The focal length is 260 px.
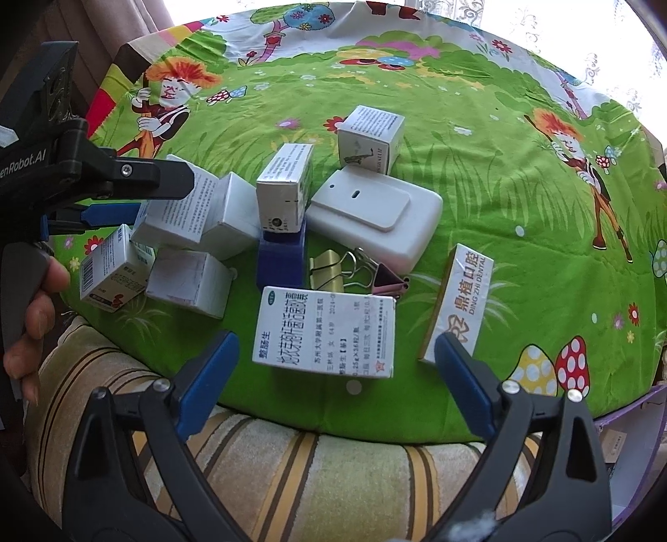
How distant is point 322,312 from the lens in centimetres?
12.1

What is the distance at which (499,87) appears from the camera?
0.272m

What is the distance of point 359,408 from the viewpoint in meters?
0.136

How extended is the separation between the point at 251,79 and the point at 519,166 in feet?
1.187

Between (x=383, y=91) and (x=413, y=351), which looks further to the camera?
(x=383, y=91)

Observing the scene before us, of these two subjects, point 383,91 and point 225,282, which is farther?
point 383,91

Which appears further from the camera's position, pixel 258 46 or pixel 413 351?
pixel 258 46

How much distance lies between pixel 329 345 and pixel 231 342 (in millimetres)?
44

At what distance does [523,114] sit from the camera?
0.247m

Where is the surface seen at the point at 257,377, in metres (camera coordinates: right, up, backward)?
(-0.051, -0.075, -0.145)

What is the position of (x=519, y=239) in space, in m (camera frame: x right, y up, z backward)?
(0.149, 0.016, -0.173)

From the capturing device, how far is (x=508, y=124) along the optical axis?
234mm

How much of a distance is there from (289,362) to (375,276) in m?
0.063

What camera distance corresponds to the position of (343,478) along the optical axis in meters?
0.092

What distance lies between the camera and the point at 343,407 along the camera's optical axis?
0.137 metres

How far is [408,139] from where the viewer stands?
217 mm

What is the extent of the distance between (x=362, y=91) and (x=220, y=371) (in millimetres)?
303
